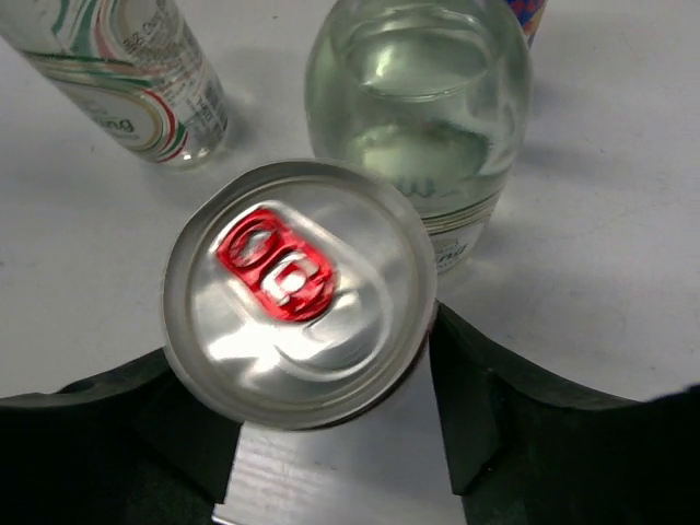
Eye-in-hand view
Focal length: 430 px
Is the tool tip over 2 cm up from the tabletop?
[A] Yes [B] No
A
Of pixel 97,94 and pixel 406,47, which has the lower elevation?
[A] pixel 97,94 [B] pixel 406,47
A
